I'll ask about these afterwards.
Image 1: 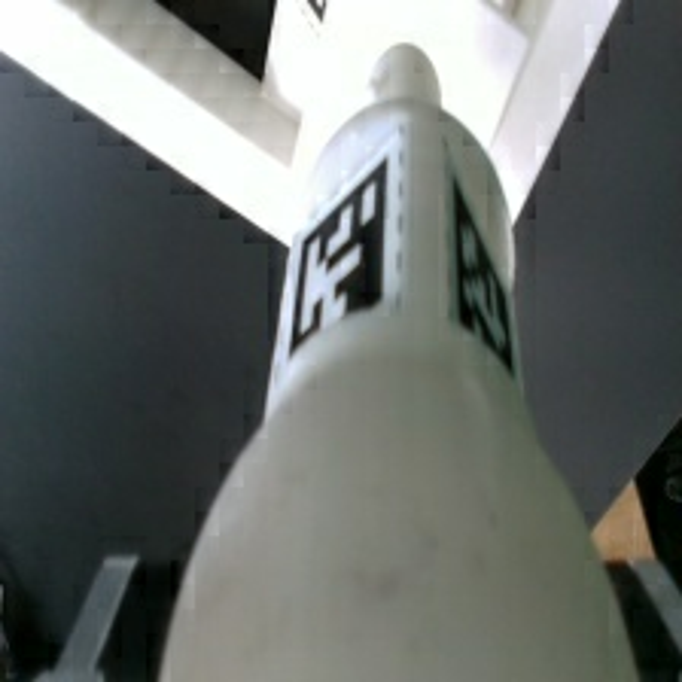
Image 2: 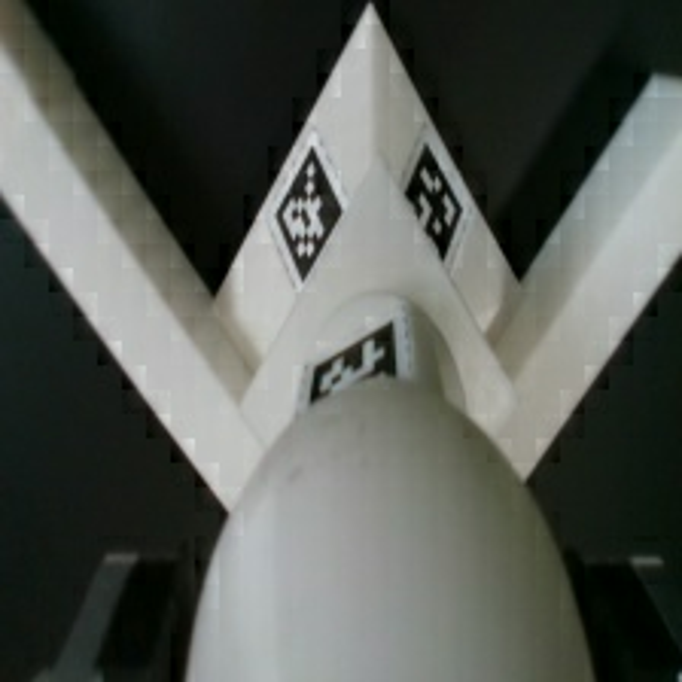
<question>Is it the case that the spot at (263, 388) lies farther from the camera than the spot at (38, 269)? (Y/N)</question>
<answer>N.</answer>
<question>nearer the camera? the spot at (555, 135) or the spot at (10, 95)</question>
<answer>The spot at (10, 95).</answer>
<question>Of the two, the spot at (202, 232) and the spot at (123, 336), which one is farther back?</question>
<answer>The spot at (202, 232).</answer>
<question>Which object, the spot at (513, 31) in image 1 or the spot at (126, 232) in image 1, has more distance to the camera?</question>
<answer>The spot at (126, 232) in image 1.</answer>
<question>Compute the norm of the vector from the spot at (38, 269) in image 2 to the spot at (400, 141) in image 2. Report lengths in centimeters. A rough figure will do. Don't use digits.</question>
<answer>Fourteen centimetres.</answer>
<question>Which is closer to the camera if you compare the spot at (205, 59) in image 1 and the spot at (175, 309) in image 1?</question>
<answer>The spot at (205, 59) in image 1.</answer>
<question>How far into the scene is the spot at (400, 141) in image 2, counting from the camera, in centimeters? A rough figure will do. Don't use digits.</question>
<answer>Seventeen centimetres.</answer>
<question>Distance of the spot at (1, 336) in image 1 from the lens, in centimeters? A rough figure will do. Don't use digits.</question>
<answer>Twenty-eight centimetres.</answer>
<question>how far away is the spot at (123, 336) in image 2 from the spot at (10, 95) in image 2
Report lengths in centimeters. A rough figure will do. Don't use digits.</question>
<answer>Five centimetres.</answer>
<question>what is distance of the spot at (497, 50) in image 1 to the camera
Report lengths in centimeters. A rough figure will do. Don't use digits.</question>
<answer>Seventeen centimetres.</answer>
